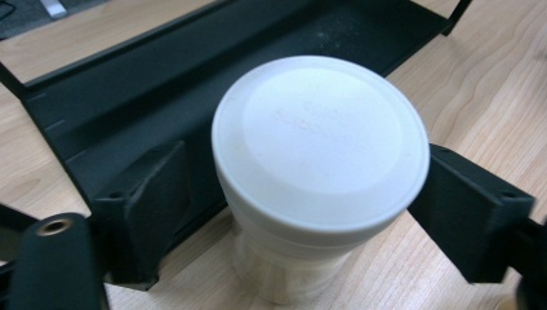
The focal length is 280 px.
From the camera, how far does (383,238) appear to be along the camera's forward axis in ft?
0.637

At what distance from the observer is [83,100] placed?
0.258 metres

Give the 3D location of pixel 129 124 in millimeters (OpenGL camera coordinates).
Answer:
(-125, 26, -244)

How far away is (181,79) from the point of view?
0.908 ft

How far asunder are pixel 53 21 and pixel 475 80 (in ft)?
1.641

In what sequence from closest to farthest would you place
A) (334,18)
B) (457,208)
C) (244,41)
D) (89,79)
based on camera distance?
(457,208) < (89,79) < (244,41) < (334,18)

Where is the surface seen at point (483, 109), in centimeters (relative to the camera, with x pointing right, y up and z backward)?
(20.7, 4.5, -27.2)

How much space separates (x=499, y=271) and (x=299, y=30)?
308 mm

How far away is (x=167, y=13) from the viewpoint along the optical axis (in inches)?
14.27

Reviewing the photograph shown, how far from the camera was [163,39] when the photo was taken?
1.018ft

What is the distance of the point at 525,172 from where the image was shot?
233mm

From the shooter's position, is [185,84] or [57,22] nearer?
[185,84]

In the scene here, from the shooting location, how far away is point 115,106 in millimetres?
255

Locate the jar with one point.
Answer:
(320,149)

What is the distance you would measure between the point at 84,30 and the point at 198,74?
0.181 meters

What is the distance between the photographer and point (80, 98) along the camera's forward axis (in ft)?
0.849

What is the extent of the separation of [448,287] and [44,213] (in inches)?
11.54

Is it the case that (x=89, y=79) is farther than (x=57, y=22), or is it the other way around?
(x=57, y=22)
